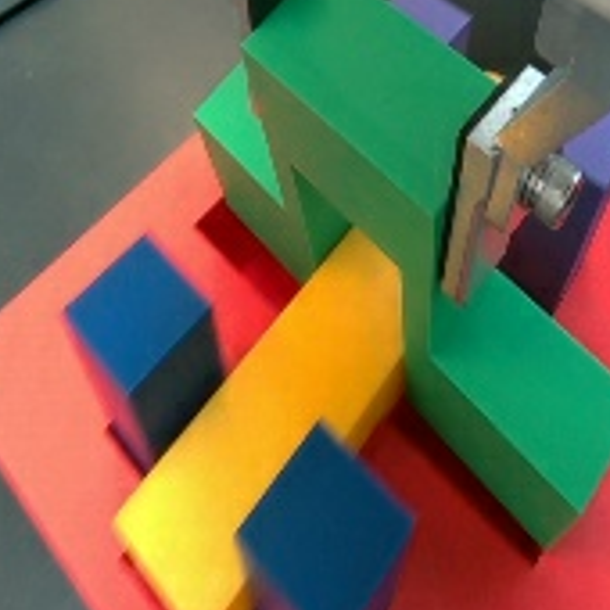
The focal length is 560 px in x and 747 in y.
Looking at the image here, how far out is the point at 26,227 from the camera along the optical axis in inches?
12.40

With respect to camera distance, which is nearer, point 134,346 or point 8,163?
point 134,346

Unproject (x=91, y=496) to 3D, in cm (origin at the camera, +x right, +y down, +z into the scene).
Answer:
(-7.1, 4.8, 19.3)

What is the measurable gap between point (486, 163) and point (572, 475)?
77 millimetres

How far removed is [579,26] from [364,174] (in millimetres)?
53

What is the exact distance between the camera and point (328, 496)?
0.134 metres

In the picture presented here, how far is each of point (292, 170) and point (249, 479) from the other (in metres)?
0.069

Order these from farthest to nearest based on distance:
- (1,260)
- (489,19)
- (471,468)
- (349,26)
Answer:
(489,19), (1,260), (471,468), (349,26)

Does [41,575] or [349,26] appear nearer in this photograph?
[349,26]

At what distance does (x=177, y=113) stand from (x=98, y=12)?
0.103 metres

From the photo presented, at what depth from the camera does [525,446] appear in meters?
0.151

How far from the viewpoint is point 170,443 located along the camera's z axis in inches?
7.01

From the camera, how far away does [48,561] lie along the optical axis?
0.237 m

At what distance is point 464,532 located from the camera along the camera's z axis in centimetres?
18.3

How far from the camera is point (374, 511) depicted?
0.132 m

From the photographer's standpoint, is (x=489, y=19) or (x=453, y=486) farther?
(x=489, y=19)

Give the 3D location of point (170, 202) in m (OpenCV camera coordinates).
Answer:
(-0.059, -0.034, 0.249)

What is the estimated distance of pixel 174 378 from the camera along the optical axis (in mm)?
162

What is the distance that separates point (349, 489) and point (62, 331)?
0.138 metres

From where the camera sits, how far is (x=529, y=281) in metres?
0.215

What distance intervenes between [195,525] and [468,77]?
115 millimetres

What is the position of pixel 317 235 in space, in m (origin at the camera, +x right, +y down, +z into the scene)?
(0.005, -0.018, 0.195)

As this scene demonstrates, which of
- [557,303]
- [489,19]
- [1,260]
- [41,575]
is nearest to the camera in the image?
[557,303]
